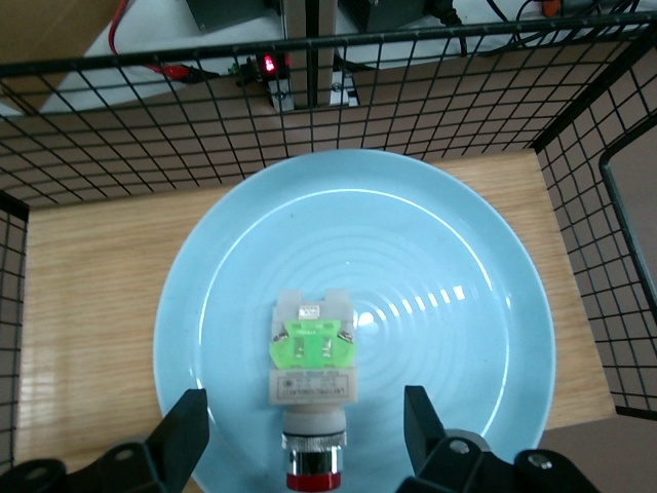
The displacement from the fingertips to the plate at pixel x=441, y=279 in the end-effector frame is 6.8 cm right, 4.3 cm up and 4.9 cm forward.
